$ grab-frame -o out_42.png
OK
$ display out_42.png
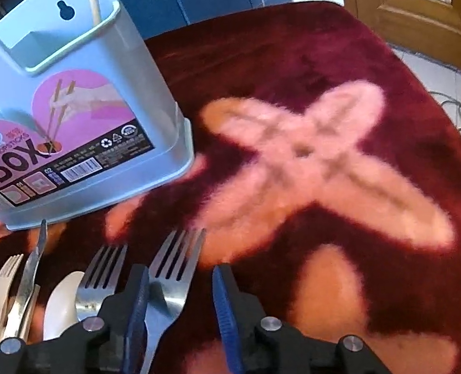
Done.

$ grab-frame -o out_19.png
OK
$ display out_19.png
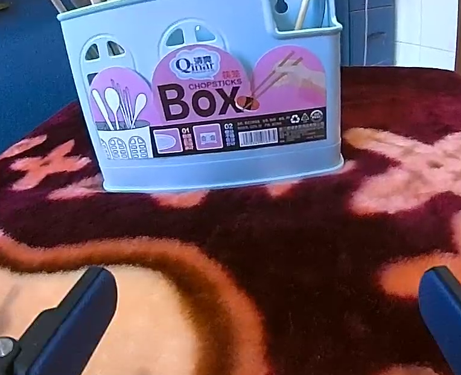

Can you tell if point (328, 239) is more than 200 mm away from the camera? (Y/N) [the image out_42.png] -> N
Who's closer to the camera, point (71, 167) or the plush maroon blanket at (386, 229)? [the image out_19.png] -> Depth-wise, of point (71, 167) and the plush maroon blanket at (386, 229), the nearer is the plush maroon blanket at (386, 229).
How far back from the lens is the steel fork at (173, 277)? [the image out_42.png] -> The camera is separated from the steel fork at (173, 277) by 123 mm.
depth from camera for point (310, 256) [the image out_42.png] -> The scene depth at point (310, 256) is 118 mm.
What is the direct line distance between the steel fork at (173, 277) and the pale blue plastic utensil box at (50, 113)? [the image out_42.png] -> The distance separating the steel fork at (173, 277) and the pale blue plastic utensil box at (50, 113) is roughly 104 mm.
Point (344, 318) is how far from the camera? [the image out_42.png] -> Point (344, 318) lies at roughly 96 mm from the camera.
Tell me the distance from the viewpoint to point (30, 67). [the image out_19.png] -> The z-distance from the camera to point (30, 67) is 595 mm.
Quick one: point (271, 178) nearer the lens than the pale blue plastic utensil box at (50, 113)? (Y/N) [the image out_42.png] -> N
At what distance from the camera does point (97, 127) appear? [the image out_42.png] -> The estimated depth of point (97, 127) from the camera is 133 mm.
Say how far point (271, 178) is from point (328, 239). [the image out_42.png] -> A straight line from point (271, 178) to point (328, 239) would be 47 mm long.
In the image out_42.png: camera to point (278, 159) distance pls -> Seen from the camera, point (278, 159) lies at a depth of 159 mm.
